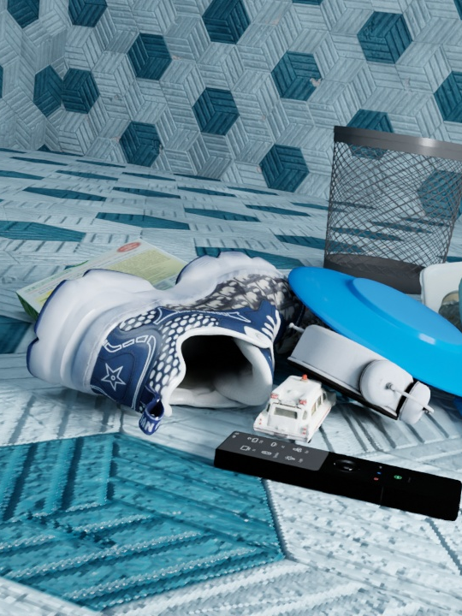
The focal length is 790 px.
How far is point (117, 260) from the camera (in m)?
0.70
